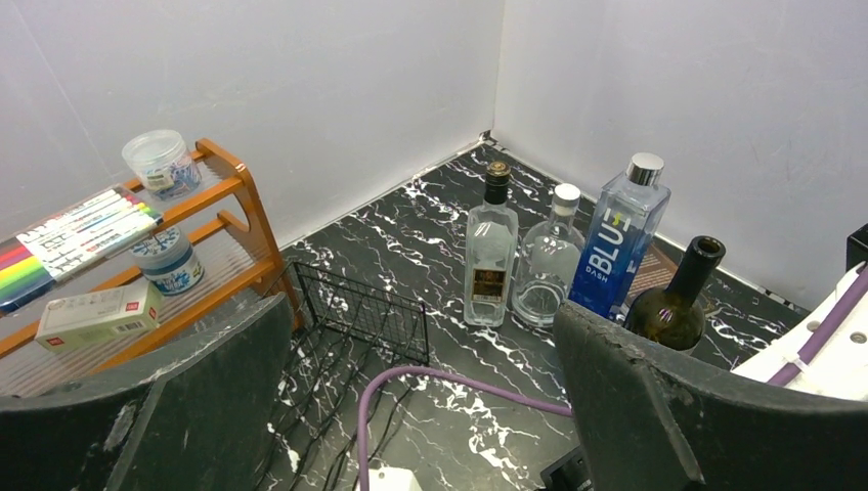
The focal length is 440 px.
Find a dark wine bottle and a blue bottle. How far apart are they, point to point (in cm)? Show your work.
Dark wine bottle: pixel (664, 316), depth ≈ 45.2 cm
Blue bottle: pixel (634, 198), depth ≈ 47.5 cm
Offset in the image plane ≈ 12.5 cm
Depth offset = 47.5 − 45.2 = 2.3 cm
Distance = √(offset in the image plane² + depth offset²) = √(12.5² + 2.3²) = 12.7 cm
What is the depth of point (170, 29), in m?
0.572
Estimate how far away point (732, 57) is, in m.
0.639
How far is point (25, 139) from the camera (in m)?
0.532
